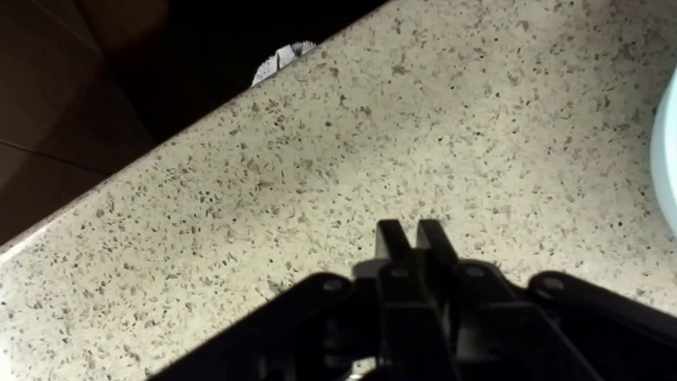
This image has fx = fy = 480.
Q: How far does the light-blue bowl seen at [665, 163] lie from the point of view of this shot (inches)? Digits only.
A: 8.6
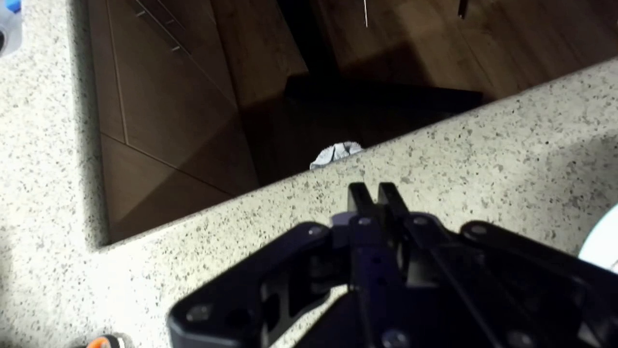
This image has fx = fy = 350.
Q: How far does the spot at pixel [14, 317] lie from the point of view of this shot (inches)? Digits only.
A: 15.6
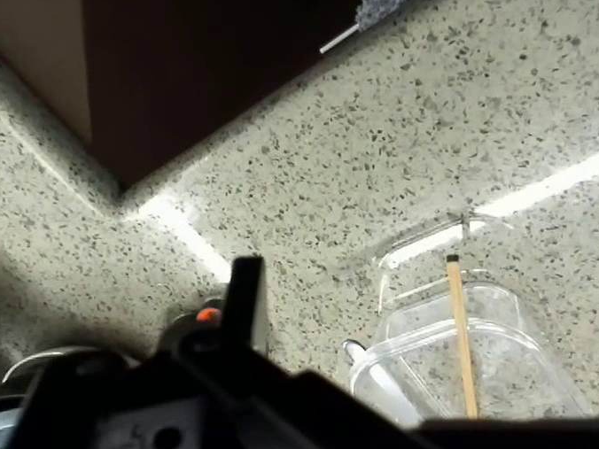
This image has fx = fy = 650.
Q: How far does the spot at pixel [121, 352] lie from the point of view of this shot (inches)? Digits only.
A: 21.3
